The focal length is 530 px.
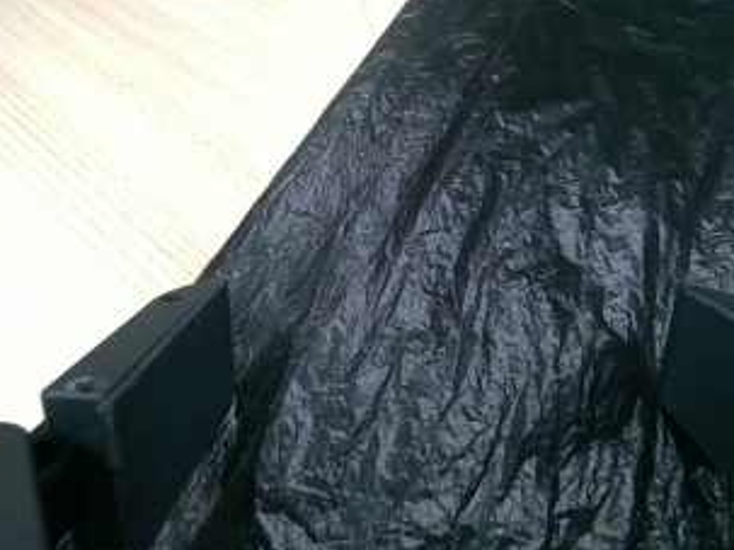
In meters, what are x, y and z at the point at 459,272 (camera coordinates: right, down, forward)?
(0.019, -0.001, 0.108)

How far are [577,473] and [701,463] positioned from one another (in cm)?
2.1

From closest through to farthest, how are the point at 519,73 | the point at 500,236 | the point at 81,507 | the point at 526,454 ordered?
the point at 81,507 < the point at 526,454 < the point at 500,236 < the point at 519,73

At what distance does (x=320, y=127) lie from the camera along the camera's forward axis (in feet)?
0.43

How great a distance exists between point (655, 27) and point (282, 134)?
0.11 m

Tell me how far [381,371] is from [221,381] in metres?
0.03

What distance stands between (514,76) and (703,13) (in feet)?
0.20

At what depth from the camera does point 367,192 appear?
12.0 cm

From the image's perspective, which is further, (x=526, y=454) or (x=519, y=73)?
(x=519, y=73)

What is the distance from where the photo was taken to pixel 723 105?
0.411 ft

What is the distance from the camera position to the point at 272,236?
0.380 ft

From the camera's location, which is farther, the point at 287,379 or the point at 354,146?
the point at 354,146

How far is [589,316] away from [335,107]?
0.258 ft

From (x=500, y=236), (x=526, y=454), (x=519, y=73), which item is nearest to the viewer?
(x=526, y=454)

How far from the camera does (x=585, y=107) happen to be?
5.02 inches

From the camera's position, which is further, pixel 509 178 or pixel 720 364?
pixel 509 178

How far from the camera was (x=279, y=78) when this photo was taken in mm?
141

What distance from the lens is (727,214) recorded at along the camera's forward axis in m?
0.11

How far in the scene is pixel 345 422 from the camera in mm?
96

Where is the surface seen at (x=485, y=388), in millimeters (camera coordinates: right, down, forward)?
(22, 21, 97)

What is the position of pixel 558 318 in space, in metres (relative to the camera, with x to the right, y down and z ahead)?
(0.038, 0.009, 0.102)

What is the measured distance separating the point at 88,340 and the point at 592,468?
98 millimetres

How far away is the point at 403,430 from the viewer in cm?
9.5
